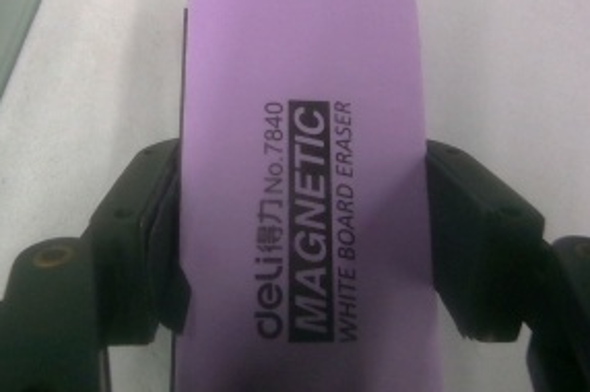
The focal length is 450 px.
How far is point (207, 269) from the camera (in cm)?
7.3
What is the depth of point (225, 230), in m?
0.074
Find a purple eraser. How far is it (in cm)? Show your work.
Pixel: (306, 223)
Endpoints: (182, 175), (423, 175)
Size in pixels = 423 - 182 = 241 px
Real size ≈ 4.3 cm
Depth = focal length * real size / size in pixels = 450 * 4.3 / 241 = 8.0 cm
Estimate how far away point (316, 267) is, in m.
0.075
